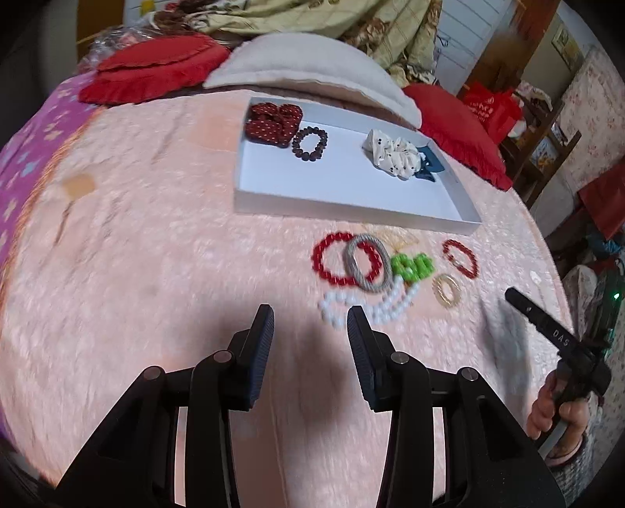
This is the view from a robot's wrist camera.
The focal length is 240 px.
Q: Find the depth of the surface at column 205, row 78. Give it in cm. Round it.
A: 31
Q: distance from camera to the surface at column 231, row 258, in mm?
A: 196
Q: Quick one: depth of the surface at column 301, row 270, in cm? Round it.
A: 21
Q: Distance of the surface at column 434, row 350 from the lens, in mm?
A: 201
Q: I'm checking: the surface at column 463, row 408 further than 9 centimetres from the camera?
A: No
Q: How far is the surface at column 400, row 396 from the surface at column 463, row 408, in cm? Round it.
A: 2
